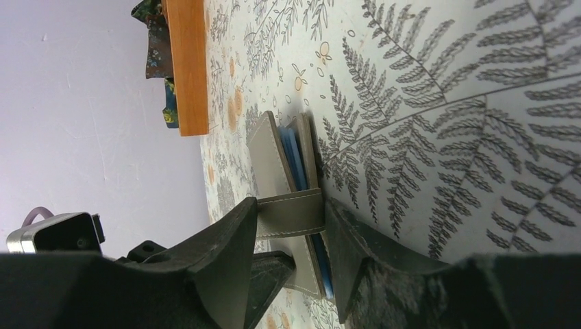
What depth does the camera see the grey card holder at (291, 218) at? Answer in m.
~0.148 m
